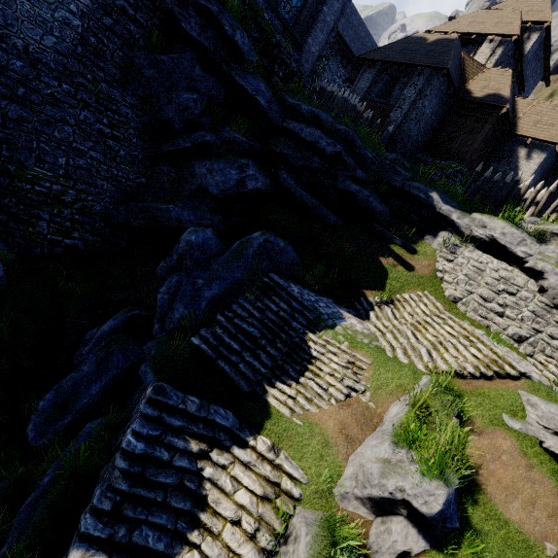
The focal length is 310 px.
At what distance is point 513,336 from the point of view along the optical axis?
41.8 ft

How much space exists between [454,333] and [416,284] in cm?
362

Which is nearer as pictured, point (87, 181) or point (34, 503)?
point (34, 503)

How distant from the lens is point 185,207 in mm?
13253

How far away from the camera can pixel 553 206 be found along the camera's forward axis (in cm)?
1491

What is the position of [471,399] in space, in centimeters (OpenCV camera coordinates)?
(503, 314, 815)

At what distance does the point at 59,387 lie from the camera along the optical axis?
355 inches

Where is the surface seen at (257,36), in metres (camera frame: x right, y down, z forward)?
(-0.98, -10.62, 13.76)

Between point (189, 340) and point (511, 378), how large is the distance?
368 inches

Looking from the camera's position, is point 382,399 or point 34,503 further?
point 382,399

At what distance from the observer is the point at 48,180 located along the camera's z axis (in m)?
12.0

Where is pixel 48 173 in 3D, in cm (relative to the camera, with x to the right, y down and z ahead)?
(-890, -405, 1190)

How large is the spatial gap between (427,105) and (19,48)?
67.1 ft

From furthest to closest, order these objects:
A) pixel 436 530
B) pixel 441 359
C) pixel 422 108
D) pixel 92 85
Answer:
pixel 422 108, pixel 92 85, pixel 441 359, pixel 436 530

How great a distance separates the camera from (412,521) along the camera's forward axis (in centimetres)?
606

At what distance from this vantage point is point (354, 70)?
111ft

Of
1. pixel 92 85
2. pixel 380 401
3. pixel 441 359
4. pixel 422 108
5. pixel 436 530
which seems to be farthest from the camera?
pixel 422 108

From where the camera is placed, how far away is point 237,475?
6.56 m

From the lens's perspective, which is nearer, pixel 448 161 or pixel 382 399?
pixel 382 399

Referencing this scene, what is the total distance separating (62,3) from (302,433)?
15.3m

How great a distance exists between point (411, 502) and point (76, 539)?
231 inches

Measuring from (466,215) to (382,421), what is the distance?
11195 mm

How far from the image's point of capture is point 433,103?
1999 centimetres
